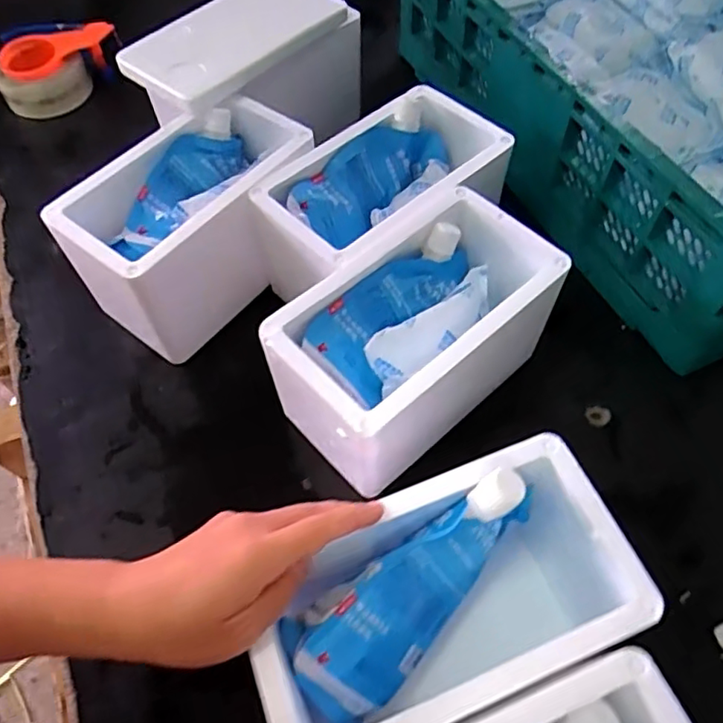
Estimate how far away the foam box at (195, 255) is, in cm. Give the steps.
Edge pixels: (87, 288), (313, 135)
Real size ≈ 26.8 cm
Size in the image = sqrt((313 - 87)^2 + (288 - 135)^2) = 273 px
Focal length ≈ 600 px
Depth = focal length * real size / size in the image = 600 * 26.8 / 273 = 58.9 cm
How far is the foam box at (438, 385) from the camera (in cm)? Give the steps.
Edge pixels: (297, 428), (523, 224)
Real size ≈ 25.7 cm
Size in the image = sqrt((523 - 297)^2 + (428 - 224)^2) = 304 px
Depth = focal length * real size / size in the image = 600 * 25.7 / 304 = 50.7 cm
